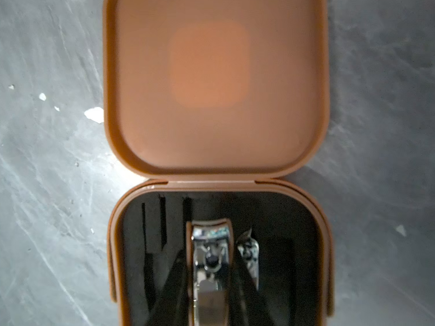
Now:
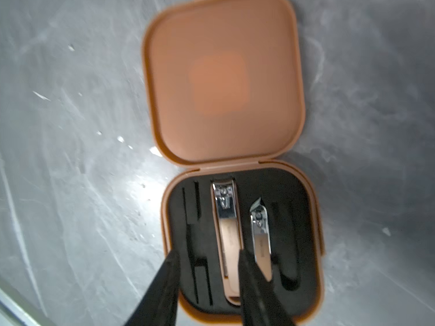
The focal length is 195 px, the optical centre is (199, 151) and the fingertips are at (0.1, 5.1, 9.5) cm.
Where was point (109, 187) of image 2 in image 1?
[30, 165]
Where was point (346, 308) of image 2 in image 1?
[341, 323]
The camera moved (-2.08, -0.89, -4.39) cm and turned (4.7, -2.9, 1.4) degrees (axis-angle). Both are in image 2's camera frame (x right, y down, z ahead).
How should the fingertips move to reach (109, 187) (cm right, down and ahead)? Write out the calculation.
Same point in image 1: (30, 165)
Lens distortion: small
With the camera's turn undone = (30, 165) rotated by (-4.7, 2.9, -1.4) degrees = (46, 184)
Shift in x = 46 − 109 = -63 px
Pixels from centre = 46 − 199 = -153 px
Depth = (focal length × move right − pixels from centre × move ahead) ÷ shift = (195 × (-2.08) − (-153) × (-4.39)) ÷ (-63) = (-405.6 − 671.67) ÷ (-63) = -1077.27 ÷ (-63) = 17.1 cm
Right of the camera ≈ -7.9 cm
Down from the camera ≈ 3.0 cm
Offset = (right, down, depth) − fingertips = (-7.9, 3.0, 17.1) − (0.1, 5.1, 9.5) = (-8.0, -2.1, 7.6) cm
Would the fingertips close on that exact spot? no
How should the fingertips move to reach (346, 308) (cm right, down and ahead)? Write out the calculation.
Same point in image 1: (341, 323)
Lens distortion: small
With the camera's turn undone = (341, 323) rotated by (-4.7, 2.9, -1.4) degrees = (375, 358)
Shift in y = 358 − 308 = 50 px
Pixels from centre = 358 − 151 = 207 px
Depth = (focal length × move down − pixels from centre × move ahead) ÷ shift = (195 × (-0.89) − 207 × (-4.39)) ÷ 50 = (-173.55 − (-908.73)) ÷ 50 = 735.18 ÷ 50 = 14.7 cm
Right of the camera ≈ 11.1 cm
Down from the camera ≈ 11.1 cm
Offset = (right, down, depth) − fingertips = (11.1, 11.1, 14.7) − (0.1, 5.1, 9.5) = (11.0, 6.0, 5.2) cm
Would the fingertips close on that exact spot? no
